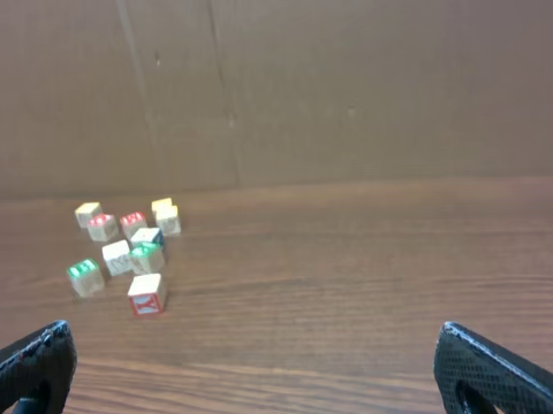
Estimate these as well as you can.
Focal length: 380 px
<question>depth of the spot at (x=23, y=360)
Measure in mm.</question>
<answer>~72 millimeters.</answer>
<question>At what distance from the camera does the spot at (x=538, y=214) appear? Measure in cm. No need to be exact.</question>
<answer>~48 centimeters.</answer>
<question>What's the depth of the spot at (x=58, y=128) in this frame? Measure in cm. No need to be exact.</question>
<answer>~65 centimeters.</answer>
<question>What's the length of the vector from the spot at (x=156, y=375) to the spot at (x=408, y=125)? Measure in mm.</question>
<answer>~473 millimeters.</answer>
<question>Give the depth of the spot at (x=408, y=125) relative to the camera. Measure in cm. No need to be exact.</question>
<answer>~57 centimeters.</answer>
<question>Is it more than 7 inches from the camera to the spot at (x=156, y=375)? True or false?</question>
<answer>True.</answer>
